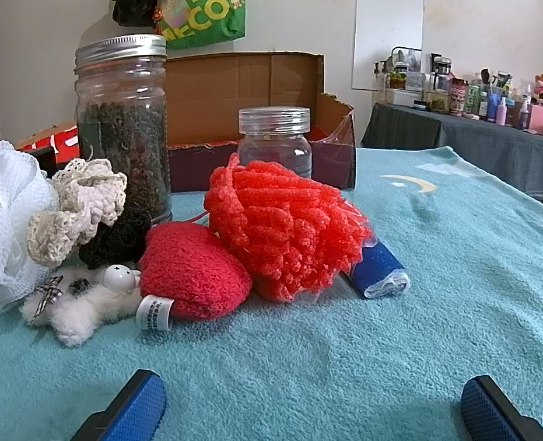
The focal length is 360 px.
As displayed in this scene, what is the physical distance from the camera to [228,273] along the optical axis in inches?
5.24

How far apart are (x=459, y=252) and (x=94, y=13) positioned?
1.713m

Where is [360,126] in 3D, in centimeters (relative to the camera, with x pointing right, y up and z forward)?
(36.4, 40.7, 146.2)

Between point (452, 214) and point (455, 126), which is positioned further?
point (455, 126)

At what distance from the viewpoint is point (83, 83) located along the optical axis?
0.570 feet

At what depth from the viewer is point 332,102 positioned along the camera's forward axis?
1.248ft

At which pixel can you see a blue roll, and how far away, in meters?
(379, 274), 0.155 meters

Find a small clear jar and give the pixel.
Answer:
[275, 140]

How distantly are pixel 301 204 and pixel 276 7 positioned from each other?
1444 millimetres

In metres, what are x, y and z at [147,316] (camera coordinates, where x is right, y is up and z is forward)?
(-0.046, -0.034, 0.124)

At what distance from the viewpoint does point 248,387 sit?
10.8cm

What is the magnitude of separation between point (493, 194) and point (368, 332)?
28.3 cm

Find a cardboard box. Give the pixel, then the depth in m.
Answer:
[251,79], 0.515 m

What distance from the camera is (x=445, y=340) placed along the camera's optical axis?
0.123 metres

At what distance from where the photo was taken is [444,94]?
1.177m

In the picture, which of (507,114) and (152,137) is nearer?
(152,137)

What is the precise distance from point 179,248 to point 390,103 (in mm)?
1403

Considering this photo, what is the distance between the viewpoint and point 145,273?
136 millimetres

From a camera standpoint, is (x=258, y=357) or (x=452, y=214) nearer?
(x=258, y=357)

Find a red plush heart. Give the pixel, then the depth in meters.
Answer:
(192, 271), 0.130 meters

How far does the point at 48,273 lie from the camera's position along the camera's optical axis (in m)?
0.159
